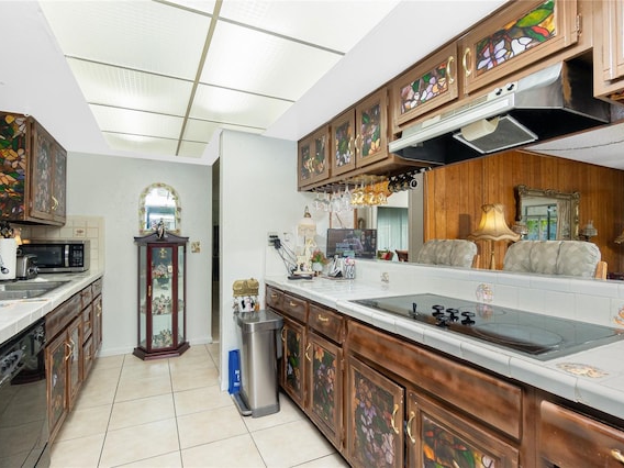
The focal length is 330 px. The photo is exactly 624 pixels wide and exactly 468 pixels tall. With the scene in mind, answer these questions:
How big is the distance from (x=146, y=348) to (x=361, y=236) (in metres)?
2.68

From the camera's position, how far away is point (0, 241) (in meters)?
2.43

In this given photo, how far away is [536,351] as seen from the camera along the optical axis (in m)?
0.96

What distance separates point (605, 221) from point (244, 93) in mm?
2514

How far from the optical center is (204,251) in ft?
13.6

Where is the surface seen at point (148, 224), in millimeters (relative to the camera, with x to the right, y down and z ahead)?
(-1932, -109, 3922)

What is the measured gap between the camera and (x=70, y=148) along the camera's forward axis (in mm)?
3544

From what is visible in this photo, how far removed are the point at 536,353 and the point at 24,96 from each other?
309 cm

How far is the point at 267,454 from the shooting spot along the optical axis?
1980 millimetres

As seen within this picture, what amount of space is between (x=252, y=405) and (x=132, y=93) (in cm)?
234

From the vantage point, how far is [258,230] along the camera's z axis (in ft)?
10.1

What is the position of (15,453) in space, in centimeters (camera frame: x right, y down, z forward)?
(-128, 95, 144)

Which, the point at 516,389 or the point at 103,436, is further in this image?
the point at 103,436

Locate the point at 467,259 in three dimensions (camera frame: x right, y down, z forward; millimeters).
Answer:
(978, 163, 2037)

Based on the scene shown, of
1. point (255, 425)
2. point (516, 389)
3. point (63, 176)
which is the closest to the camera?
point (516, 389)

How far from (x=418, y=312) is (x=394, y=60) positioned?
4.25 ft

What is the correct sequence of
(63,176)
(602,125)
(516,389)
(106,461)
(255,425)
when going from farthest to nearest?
(63,176)
(255,425)
(106,461)
(602,125)
(516,389)

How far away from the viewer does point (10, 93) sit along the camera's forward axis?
215cm

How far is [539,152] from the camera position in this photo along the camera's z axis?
83.4 inches

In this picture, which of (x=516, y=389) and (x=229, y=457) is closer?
(x=516, y=389)

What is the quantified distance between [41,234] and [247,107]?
272cm

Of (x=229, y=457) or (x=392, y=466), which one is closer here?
(x=392, y=466)

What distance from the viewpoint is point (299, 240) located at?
3218 millimetres
